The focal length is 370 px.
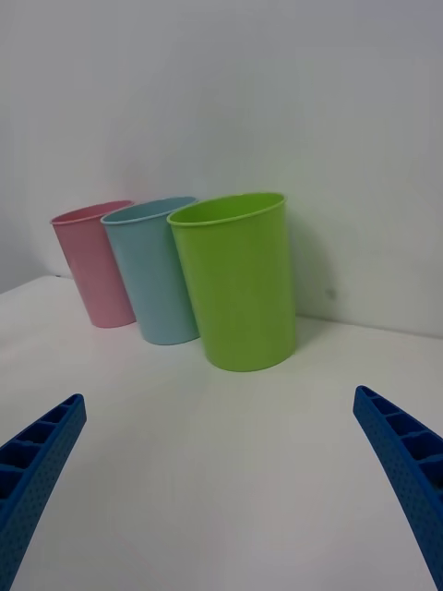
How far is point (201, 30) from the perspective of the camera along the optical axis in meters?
0.518

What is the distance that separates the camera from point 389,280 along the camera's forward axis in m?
0.519

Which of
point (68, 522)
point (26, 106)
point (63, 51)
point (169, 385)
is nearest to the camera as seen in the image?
point (68, 522)

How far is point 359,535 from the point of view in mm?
292

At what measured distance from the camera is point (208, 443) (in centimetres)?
41.1

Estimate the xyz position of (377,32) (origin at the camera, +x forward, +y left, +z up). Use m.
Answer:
(0.401, -0.178, 0.297)

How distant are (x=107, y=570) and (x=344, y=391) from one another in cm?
30.9

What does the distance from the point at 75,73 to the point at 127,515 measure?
0.772m

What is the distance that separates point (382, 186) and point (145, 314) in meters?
0.406

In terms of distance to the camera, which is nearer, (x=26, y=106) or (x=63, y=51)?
(x=63, y=51)

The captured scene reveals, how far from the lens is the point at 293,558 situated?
28.6 cm

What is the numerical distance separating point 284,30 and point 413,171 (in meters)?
0.241

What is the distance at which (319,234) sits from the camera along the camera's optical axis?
1.809ft

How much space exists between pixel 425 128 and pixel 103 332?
614 millimetres

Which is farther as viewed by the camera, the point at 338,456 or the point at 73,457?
the point at 73,457

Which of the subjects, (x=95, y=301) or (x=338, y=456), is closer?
(x=338, y=456)

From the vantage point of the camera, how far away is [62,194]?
930 mm

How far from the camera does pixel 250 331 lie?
1.613ft

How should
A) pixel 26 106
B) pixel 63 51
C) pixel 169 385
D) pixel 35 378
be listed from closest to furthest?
pixel 169 385 < pixel 35 378 < pixel 63 51 < pixel 26 106

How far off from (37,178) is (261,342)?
2.671 ft

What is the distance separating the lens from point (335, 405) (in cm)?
42.7

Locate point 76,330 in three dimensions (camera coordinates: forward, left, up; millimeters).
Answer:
(752, 294, -66)

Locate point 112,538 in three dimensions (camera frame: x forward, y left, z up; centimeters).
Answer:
(32.9, 9.7, -22.1)
